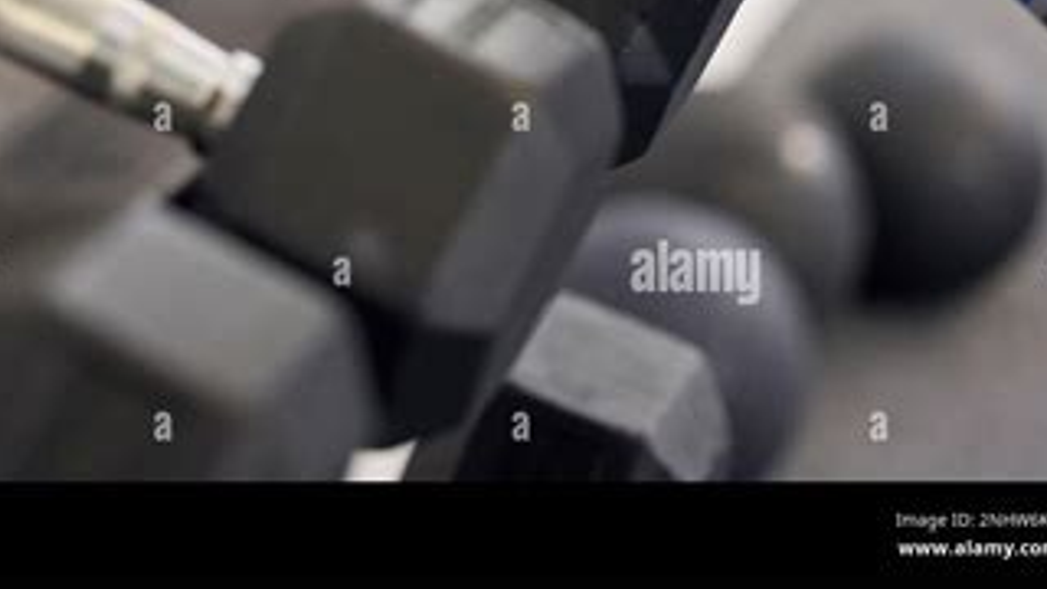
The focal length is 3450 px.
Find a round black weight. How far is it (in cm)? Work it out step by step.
Location: (711, 309)
Endpoints: (616, 197), (799, 420)
Size in pixels = sqrt((799 - 616)^2 + (420 - 197)^2) = 288 px
Actual size ≈ 14.8 cm
Distance = focal length * actual size / size in pixels = 3450 * 14.8 / 288 = 177.3 cm
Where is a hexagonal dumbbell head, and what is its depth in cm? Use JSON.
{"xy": [152, 371], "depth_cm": 85.8}
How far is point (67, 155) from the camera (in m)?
1.030
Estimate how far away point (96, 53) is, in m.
1.006
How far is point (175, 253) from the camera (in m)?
0.885
